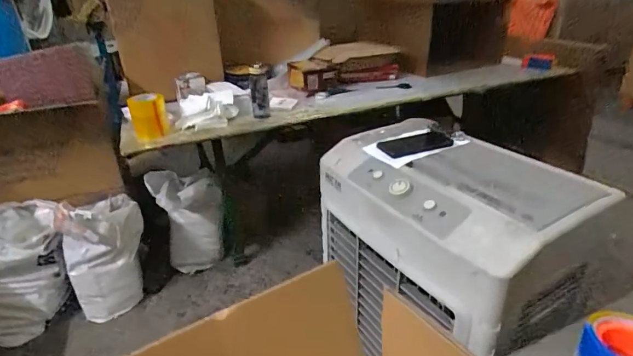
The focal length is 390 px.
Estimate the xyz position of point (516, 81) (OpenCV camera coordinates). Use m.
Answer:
(0.992, -0.478, 1.922)

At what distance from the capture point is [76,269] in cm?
143.1

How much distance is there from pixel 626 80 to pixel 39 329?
9.985 feet

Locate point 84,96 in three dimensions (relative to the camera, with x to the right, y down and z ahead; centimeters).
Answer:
(-107.2, -37.7, 178.2)

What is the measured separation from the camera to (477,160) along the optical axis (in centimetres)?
81.1

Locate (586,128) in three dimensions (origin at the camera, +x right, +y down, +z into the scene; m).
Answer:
(1.539, -0.282, 2.201)

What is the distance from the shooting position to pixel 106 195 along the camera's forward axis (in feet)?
5.47

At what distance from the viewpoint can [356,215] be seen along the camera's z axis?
822mm

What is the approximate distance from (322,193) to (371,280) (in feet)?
0.73

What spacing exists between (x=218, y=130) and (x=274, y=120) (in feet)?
0.77

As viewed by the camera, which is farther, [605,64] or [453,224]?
[605,64]

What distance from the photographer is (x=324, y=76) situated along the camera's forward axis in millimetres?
1767

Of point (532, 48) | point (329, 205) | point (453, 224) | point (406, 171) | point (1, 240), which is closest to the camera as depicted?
point (453, 224)

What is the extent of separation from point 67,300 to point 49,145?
668 millimetres

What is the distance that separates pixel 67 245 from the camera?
4.696 feet

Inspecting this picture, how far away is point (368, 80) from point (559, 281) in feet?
4.96

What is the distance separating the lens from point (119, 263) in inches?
57.84

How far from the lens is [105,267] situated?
4.721 feet

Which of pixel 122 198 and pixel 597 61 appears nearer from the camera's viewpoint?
pixel 122 198

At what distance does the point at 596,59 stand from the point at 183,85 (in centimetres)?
211.4

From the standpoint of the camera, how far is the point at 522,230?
22.60 inches

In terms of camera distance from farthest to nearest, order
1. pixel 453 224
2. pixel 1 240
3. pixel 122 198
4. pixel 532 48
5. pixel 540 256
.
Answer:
1. pixel 532 48
2. pixel 122 198
3. pixel 1 240
4. pixel 453 224
5. pixel 540 256

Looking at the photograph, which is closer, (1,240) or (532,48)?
(1,240)
